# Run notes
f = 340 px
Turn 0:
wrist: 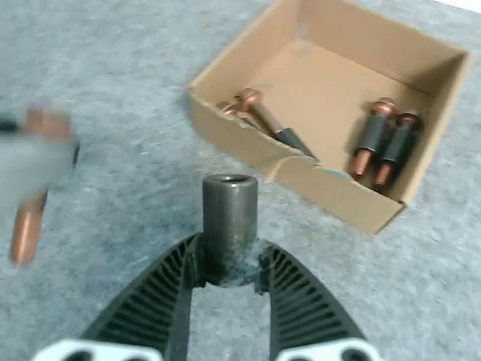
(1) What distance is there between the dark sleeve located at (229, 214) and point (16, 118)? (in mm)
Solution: 248 millimeters
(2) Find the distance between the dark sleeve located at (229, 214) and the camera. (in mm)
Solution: 104 millimeters
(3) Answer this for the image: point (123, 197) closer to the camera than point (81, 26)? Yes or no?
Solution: yes
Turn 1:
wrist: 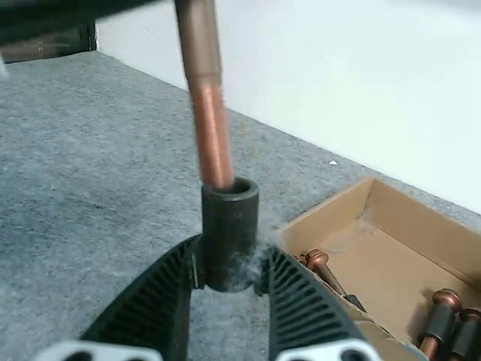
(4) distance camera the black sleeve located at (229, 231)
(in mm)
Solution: 105 millimeters
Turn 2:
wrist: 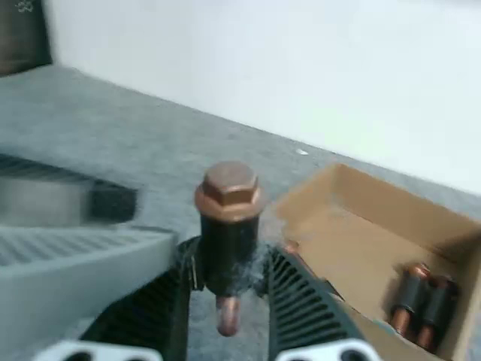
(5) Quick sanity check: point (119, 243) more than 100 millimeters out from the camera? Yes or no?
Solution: no
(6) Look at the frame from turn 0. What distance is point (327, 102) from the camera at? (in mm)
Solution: 289 millimeters
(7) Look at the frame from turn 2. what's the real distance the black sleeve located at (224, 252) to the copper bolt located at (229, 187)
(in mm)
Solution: 23 millimeters
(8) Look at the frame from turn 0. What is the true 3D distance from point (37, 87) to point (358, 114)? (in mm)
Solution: 270 millimeters
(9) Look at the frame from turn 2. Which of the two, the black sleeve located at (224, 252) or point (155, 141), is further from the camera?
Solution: point (155, 141)
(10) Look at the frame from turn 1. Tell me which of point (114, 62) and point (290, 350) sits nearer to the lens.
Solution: point (290, 350)
